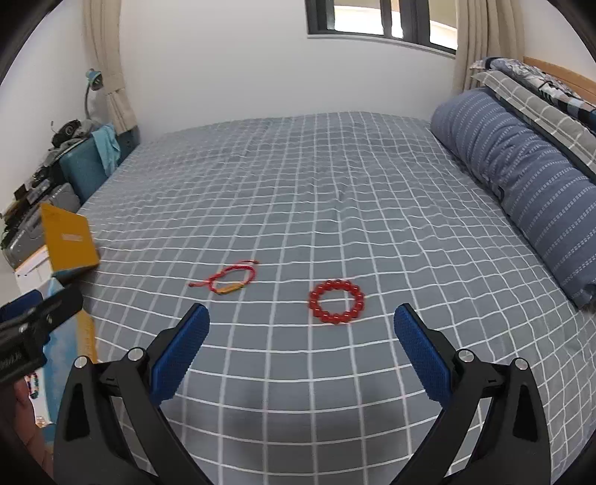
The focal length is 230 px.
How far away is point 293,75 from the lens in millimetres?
806

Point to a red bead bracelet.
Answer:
(337, 301)

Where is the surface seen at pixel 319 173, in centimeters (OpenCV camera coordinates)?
(4.1, -18.8, 60.6)

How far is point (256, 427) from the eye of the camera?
0.177 meters

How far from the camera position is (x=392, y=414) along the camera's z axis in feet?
0.589

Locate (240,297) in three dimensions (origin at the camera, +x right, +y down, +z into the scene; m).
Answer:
(-0.091, 0.079, 0.314)

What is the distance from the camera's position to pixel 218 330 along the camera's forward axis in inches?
10.64

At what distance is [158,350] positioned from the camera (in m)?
0.067

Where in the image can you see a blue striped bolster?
[522, 175]

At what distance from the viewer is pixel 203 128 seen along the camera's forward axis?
91.1 cm

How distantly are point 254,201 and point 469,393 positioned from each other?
1.717 feet

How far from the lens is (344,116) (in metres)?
0.858

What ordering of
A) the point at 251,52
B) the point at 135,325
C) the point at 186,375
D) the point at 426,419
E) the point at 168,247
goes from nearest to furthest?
the point at 426,419, the point at 186,375, the point at 135,325, the point at 168,247, the point at 251,52

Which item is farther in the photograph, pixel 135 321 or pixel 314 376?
pixel 135 321

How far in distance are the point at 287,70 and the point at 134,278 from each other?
0.960m

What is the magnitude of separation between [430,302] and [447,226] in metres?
0.217

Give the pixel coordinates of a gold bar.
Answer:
(231, 288)

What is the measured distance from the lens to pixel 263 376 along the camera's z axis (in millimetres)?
221

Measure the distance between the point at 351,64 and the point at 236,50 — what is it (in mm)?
512
